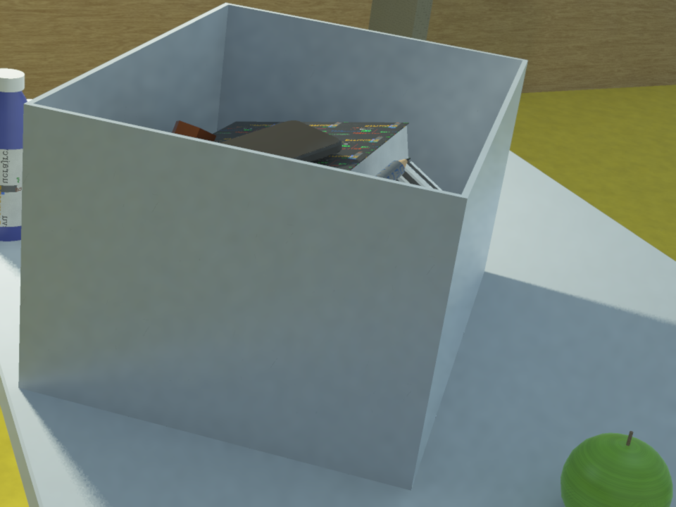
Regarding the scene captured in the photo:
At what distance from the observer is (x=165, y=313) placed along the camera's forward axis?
77.6 cm

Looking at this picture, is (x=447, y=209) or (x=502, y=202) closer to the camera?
(x=447, y=209)

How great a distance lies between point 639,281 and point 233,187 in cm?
58.7

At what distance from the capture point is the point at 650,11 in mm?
5192

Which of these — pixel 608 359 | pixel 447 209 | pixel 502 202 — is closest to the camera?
pixel 447 209

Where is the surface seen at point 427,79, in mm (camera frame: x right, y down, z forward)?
(85, -167, 1076)

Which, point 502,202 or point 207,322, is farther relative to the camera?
point 502,202

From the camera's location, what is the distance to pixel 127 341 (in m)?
0.793

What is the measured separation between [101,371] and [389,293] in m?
0.227

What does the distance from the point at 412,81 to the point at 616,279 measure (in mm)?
302

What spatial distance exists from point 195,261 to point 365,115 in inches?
15.61

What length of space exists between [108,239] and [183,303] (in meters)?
0.067

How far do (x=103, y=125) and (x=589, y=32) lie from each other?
15.027 feet

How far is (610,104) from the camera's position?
499.3 centimetres

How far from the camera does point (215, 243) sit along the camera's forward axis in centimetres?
74.7

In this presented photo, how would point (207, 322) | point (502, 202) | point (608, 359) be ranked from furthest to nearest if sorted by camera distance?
point (502, 202) > point (608, 359) > point (207, 322)

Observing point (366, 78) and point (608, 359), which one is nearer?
point (608, 359)

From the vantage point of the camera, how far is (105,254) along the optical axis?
0.771 metres

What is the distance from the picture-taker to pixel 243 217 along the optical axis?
734 millimetres

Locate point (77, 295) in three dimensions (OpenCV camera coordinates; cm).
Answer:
(-18.4, 2.9, 78.9)

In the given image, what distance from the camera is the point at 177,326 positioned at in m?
0.778

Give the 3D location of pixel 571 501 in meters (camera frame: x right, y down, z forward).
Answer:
(0.155, 0.164, 0.743)

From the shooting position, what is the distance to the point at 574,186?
12.824 feet
